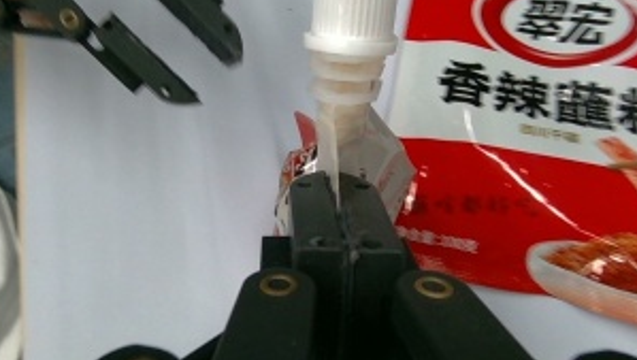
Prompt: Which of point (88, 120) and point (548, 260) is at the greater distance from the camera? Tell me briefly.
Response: Of the two, point (88, 120) and point (548, 260), the farther is point (88, 120).

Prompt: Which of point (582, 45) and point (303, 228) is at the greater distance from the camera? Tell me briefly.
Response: Of the two, point (582, 45) and point (303, 228), the farther is point (582, 45).

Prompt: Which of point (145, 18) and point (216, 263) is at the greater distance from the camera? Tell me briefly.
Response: Of the two, point (145, 18) and point (216, 263), the farther is point (145, 18).

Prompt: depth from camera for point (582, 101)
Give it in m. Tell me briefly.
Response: From the lens, point (582, 101) is about 0.239 metres away.

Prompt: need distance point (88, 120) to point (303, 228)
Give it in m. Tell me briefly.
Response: As the crow flies, point (88, 120) to point (303, 228) is 0.226 metres.

